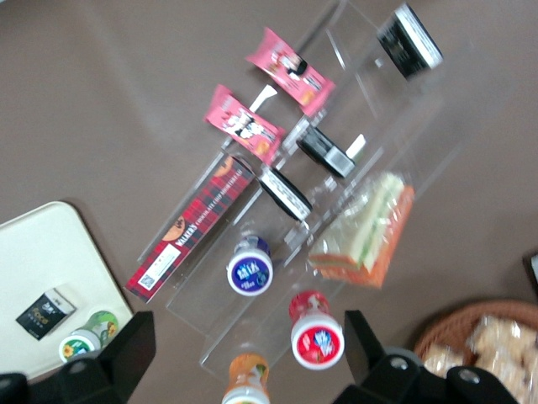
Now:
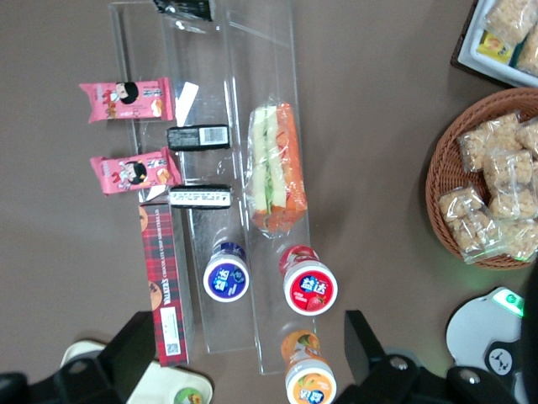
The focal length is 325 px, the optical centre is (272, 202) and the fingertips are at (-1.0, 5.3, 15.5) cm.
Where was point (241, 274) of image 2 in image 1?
[265, 280]
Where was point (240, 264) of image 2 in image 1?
[271, 272]
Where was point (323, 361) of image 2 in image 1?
[269, 401]
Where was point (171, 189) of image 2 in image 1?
[271, 169]
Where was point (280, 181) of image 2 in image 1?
[377, 248]
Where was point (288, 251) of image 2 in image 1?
[310, 293]
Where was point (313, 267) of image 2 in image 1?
[335, 328]
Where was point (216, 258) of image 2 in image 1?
[257, 251]
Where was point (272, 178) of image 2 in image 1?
[373, 241]
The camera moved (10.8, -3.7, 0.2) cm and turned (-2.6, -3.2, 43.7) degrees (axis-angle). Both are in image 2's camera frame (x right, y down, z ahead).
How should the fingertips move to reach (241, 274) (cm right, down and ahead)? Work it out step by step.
In image 1: (265, 280)
Lens distortion: small
With the camera's turn undone = (265, 280) rotated by (2.6, 3.2, -43.7) degrees = (332, 243)
Parallax in x = 332 - 241 = 91 px
Pixels from centre = 332 - 272 = 60 px
Depth = (focal length · move right - pixels from centre · move ahead) / parallax = (325 · 10.8 - 60 · 0.2) / 91 = (3510 - 12) / 91 = 3498 / 91 = 38.4 cm
Right of the camera = (x - centre x) · depth / focal length = (241 - 272) · 38.4 / 325 = -3.7 cm
Down from the camera = (y - centre y) · depth / focal length = (274 - 202) · 38.4 / 325 = 8.5 cm
Offset = (right, down, depth) - fingertips = (-3.7, 8.5, 38.4) - (-1.0, 5.3, 15.5) = (-2.7, 3.2, 22.9) cm
Is that point where the fingertips would close? no
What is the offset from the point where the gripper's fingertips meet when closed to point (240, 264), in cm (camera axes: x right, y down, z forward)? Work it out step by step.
In image 1: (271, 272)
Lens distortion: small
With the camera's turn undone = (271, 272) rotated by (2.6, 3.2, -43.7) degrees = (331, 233)
Parallax in x = 331 - 240 = 91 px
Pixels from centre = 331 - 272 = 59 px
Depth = (focal length · move right - pixels from centre · move ahead) / parallax = (325 · 10.8 - 59 · 0.2) / 91 = (3510 - 11.8) / 91 = 3498.2 / 91 = 38.4 cm
Right of the camera = (x - centre x) · depth / focal length = (240 - 272) · 38.4 / 325 = -3.8 cm
Down from the camera = (y - centre y) · depth / focal length = (264 - 202) · 38.4 / 325 = 7.3 cm
Offset = (right, down, depth) - fingertips = (-3.8, 7.3, 38.4) - (-1.0, 5.3, 15.5) = (-2.8, 2.0, 22.9) cm
Is that point where the fingertips would close? no
